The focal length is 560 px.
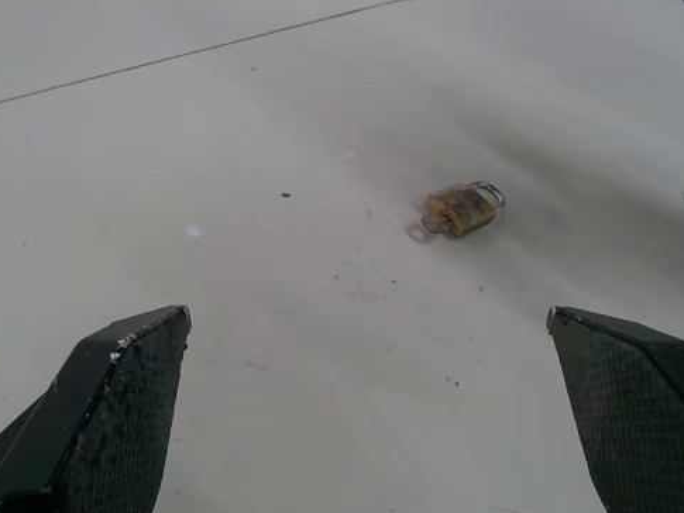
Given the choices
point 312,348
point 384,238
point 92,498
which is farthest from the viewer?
point 384,238

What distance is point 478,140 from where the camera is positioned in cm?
30.8

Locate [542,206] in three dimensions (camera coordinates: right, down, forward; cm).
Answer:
(9.9, -2.4, 28.0)

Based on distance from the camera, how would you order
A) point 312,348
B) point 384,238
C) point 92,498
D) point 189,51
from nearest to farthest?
point 92,498 < point 312,348 < point 384,238 < point 189,51

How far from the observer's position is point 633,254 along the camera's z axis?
276 millimetres

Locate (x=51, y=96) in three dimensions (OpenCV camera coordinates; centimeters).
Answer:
(-12.4, -6.9, 23.4)

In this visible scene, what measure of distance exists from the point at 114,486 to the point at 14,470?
0.51 inches

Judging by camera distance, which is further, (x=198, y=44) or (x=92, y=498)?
(x=198, y=44)

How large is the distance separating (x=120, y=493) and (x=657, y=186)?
0.346 meters

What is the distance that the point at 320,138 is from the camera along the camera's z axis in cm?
26.8

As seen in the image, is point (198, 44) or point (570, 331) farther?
point (198, 44)

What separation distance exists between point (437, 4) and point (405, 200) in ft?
0.807

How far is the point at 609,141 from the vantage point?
35.3 centimetres

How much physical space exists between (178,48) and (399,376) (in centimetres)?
20.8

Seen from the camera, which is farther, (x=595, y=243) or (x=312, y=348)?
(x=595, y=243)

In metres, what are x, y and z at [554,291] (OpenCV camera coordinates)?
(0.091, 0.015, 0.241)

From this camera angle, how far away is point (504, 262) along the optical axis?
0.244m

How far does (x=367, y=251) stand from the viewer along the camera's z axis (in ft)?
0.740

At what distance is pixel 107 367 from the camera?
68mm

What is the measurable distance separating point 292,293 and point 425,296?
5.3 cm

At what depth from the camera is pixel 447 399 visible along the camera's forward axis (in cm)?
18.2

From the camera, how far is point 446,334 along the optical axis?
0.678 ft

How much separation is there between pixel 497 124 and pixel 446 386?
0.628 feet
